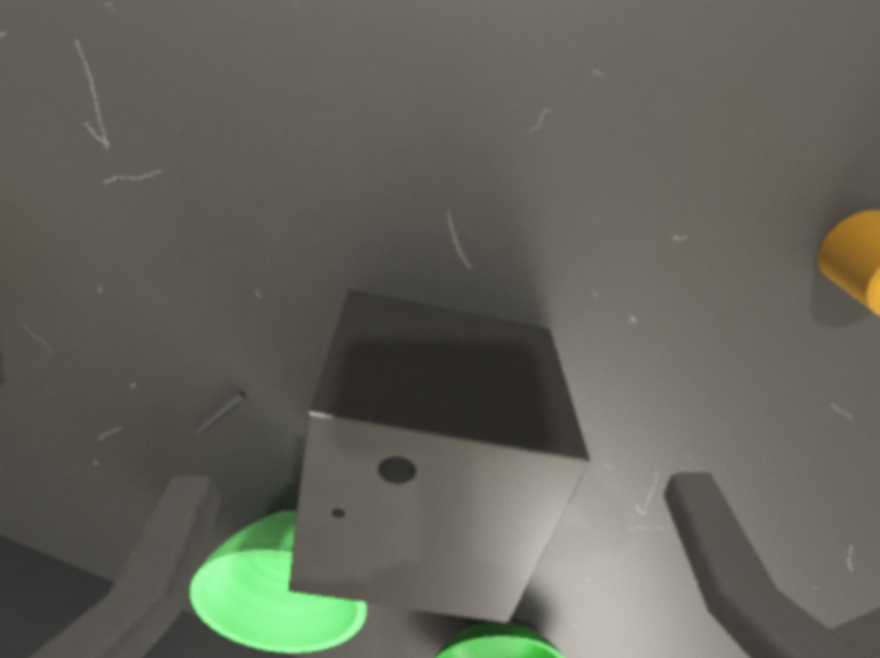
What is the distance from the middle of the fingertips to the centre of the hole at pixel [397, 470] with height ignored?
2.8 cm
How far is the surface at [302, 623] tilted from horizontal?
69 deg
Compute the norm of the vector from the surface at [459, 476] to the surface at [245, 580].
18.7 cm
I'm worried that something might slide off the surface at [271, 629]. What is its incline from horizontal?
73 deg
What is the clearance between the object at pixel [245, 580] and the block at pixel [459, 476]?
2.7 cm
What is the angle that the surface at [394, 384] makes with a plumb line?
0 deg
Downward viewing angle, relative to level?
58 deg
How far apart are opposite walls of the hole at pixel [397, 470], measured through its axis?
1.2 cm
